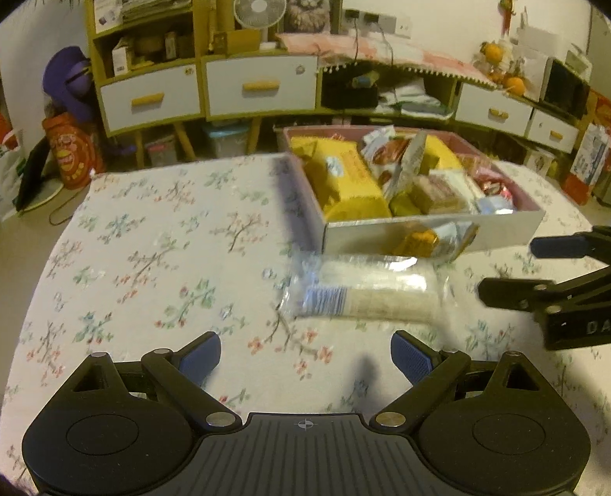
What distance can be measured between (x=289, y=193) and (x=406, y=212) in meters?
0.125

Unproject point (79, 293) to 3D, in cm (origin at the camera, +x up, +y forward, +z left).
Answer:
(-3.7, 19.8, 20.1)

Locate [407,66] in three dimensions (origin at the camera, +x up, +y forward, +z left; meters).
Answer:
(0.665, 0.857, -0.364)

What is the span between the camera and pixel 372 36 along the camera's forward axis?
0.975m

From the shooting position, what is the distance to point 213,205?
0.290 m

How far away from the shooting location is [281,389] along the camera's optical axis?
0.158 m

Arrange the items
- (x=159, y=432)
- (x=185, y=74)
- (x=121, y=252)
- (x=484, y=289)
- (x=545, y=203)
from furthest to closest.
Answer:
(x=185, y=74) > (x=545, y=203) > (x=121, y=252) > (x=484, y=289) > (x=159, y=432)

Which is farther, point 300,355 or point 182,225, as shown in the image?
point 182,225

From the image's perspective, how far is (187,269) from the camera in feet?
0.737

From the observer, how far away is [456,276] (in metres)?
0.223

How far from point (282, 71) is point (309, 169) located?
771 millimetres

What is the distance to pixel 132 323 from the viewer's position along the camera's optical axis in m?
0.184

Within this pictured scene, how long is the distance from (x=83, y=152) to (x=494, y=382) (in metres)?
1.353

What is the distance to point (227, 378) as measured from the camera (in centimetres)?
16.1

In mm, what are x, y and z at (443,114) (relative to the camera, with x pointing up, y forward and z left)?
(538, 971, -540)

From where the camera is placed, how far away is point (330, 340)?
184 millimetres

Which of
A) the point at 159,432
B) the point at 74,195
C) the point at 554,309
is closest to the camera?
the point at 159,432

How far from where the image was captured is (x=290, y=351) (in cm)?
17.7

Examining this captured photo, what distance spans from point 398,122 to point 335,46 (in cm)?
39.2

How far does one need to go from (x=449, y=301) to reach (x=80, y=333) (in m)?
0.295

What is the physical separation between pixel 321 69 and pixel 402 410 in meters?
1.011

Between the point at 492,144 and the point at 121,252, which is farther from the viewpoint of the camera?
the point at 492,144

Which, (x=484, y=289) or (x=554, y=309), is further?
(x=484, y=289)
